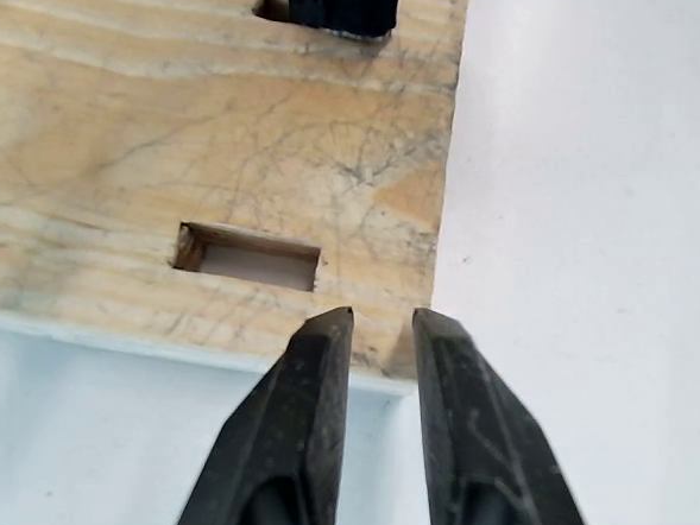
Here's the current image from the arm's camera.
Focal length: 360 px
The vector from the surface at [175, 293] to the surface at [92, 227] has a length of 0.030 meters.
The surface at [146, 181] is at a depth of 0.113 meters.
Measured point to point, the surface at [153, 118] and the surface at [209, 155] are 0.022 meters apart.
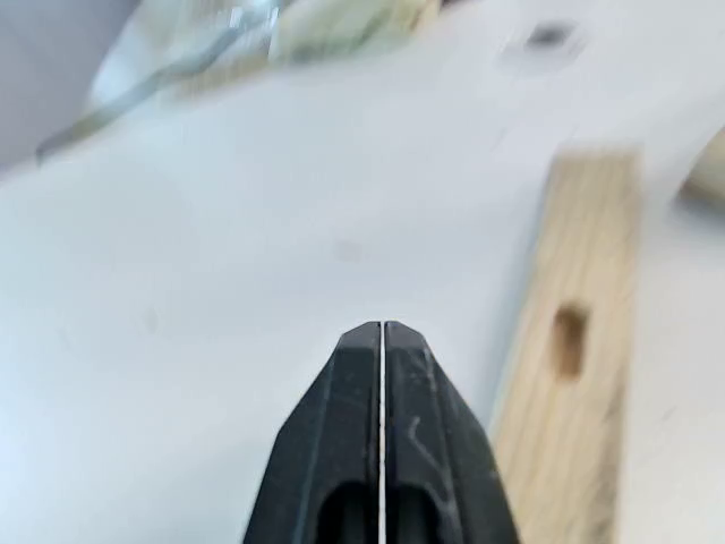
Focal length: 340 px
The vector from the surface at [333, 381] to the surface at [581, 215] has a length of 0.149 meters.
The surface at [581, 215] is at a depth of 0.160 meters.
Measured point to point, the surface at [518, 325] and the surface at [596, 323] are 0.027 meters apart.
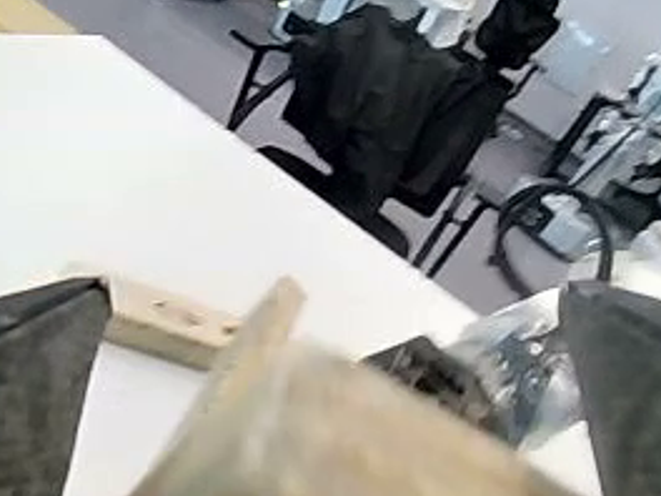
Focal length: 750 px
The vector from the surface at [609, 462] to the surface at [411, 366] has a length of 0.226 meters.
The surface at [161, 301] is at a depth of 0.426 meters.
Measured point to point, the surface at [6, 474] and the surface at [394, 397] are 0.038 meters apart.
